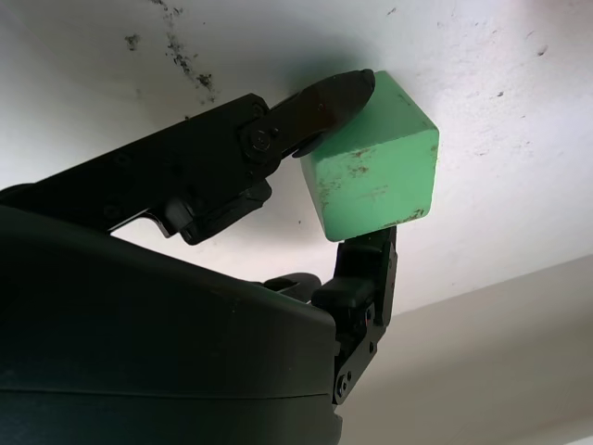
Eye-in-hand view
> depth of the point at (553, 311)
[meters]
0.66 meters.
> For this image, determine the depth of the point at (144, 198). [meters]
0.08 meters.
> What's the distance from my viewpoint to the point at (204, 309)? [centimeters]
6 centimeters.
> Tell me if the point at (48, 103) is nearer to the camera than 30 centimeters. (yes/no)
Yes.
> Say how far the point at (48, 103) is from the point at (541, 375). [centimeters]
79 centimeters.
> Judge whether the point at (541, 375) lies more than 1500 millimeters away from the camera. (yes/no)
No.
